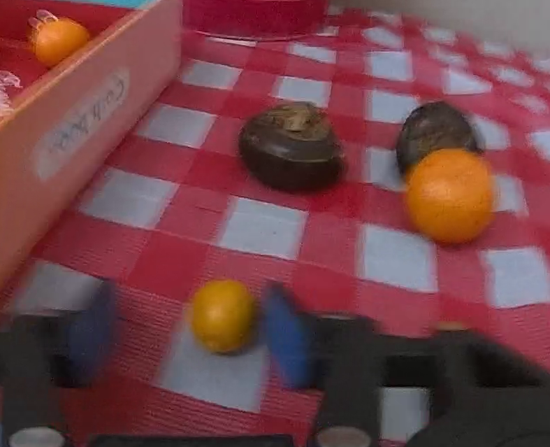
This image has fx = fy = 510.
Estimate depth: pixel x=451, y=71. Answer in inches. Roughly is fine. 14 inches
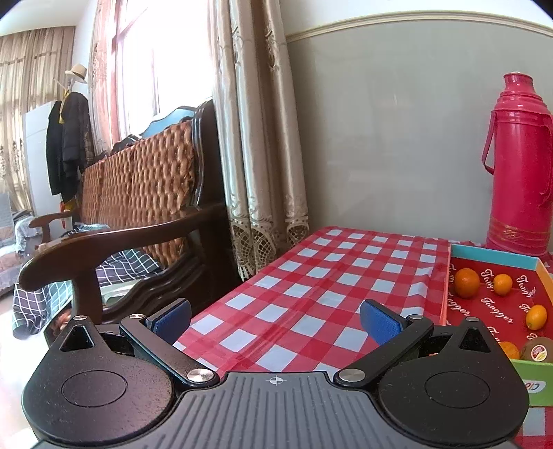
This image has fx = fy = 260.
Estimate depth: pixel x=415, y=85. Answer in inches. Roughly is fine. 17 inches
